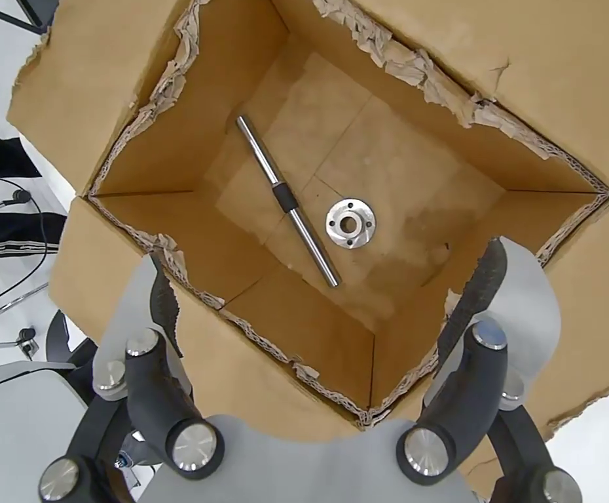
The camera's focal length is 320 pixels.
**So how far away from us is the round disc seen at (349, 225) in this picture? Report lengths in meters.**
About 0.365 m

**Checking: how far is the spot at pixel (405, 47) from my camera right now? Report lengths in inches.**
About 7.5 in

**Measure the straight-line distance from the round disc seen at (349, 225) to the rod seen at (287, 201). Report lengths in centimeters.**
About 7.8 cm

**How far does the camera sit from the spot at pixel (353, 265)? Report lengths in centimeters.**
About 37.5 cm

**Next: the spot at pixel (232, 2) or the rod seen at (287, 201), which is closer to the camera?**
The spot at pixel (232, 2)

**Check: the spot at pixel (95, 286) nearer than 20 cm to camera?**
No

